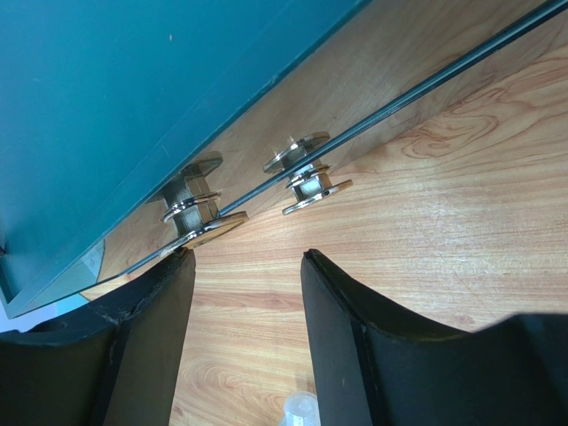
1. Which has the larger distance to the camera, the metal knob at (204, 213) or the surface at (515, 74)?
The surface at (515, 74)
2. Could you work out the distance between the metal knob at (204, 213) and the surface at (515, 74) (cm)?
15.5 centimetres
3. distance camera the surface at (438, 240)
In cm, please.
21.8 centimetres
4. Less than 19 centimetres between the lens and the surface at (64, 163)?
Yes
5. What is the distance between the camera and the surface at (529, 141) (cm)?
18.3 centimetres
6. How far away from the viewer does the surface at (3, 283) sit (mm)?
207 millimetres
